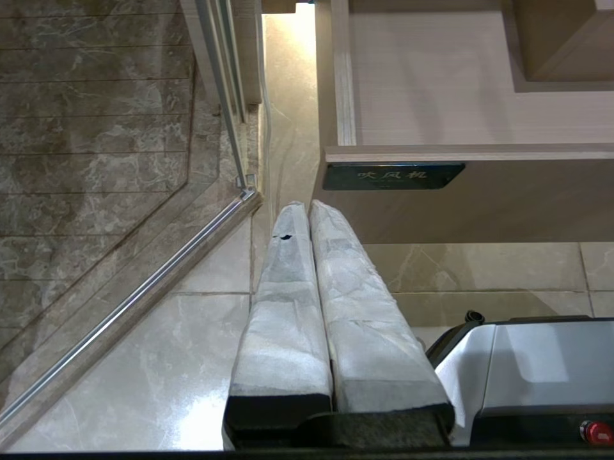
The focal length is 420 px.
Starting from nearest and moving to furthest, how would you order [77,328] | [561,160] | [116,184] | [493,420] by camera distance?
1. [561,160]
2. [493,420]
3. [77,328]
4. [116,184]

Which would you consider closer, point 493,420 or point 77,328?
point 493,420

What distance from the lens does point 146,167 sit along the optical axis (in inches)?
28.07

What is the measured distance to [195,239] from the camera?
67.3 cm

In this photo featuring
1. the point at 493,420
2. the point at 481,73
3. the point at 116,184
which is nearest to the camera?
the point at 493,420

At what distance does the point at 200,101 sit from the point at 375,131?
392 mm

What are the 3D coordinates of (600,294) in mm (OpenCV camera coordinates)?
(484, 108, 739)

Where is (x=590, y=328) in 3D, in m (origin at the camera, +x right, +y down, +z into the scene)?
(0.306, 0.108, 0.483)

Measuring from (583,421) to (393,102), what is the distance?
0.40 m

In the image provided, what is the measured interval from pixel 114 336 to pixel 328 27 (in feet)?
1.74

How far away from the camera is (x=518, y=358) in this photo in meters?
0.47

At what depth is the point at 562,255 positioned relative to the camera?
753 mm

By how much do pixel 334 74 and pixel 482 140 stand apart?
0.738 ft

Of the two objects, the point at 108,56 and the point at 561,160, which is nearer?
the point at 561,160

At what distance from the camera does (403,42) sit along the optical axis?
0.55 m

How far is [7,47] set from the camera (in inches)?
30.15

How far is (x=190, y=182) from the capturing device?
2.341 feet

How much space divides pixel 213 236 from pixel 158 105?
0.27 metres

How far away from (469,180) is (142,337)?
0.54 meters

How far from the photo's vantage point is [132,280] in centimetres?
64.7

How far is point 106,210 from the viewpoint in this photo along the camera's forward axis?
0.68 metres

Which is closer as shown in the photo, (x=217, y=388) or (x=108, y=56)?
(x=217, y=388)

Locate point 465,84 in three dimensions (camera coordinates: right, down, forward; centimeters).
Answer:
(19.2, -17.9, 53.6)
